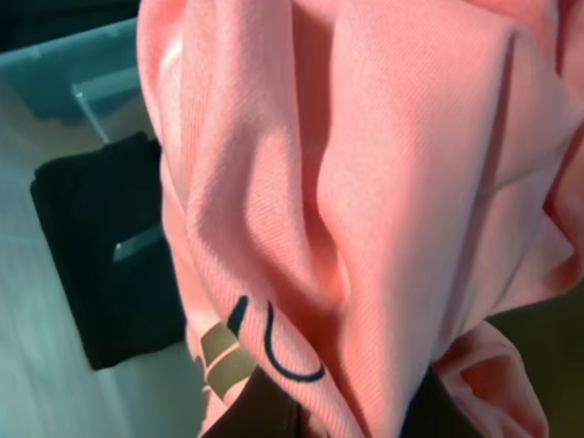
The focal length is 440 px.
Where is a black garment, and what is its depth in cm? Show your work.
Position in the image: (96, 189)
Endpoints: (90, 153), (150, 350)
Size in pixels = sqrt((150 - 90)^2 + (350 - 153)^2) = 206 px
Actual size ≈ 16.8 cm
Depth = focal length * actual size / size in pixels = 440 * 16.8 / 206 = 35.9 cm
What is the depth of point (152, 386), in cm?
36.1
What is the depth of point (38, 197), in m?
0.35
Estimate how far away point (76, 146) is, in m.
0.36
